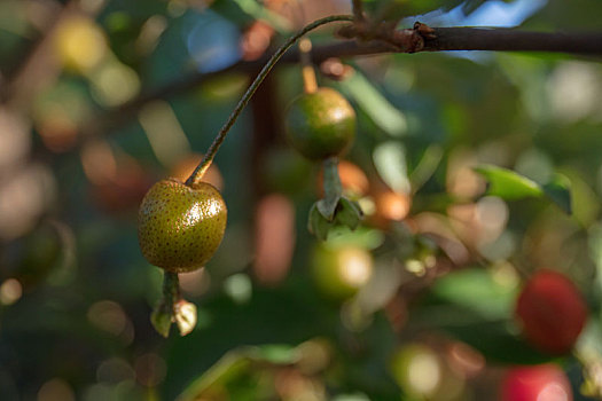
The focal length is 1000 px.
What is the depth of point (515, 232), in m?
0.207
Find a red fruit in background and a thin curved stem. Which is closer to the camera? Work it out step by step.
Red fruit in background: at (552, 312), depth: about 15.8 cm
Thin curved stem: at (251, 92), depth: about 11.0 cm
Comparison: 11.0 < 15.8
Closer: thin curved stem
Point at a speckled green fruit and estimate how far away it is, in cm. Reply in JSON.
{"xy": [180, 225], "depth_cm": 11.2}
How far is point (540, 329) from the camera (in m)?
0.162
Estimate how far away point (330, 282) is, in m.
0.167
